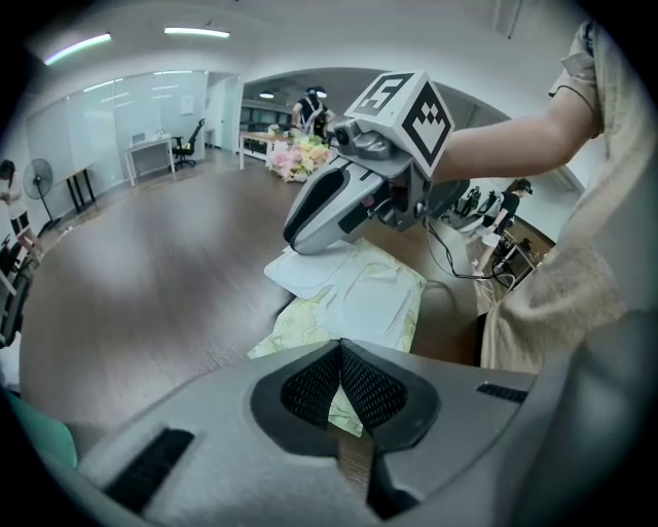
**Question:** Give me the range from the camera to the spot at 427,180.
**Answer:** Approximately 0.126 meters

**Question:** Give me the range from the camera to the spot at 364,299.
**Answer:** Approximately 0.139 meters

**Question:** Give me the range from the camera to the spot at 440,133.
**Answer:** Approximately 0.102 meters

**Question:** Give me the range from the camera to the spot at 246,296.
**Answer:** Approximately 0.158 meters

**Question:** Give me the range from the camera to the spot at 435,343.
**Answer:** Approximately 0.173 meters

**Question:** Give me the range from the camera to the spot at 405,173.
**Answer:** Approximately 0.117 meters

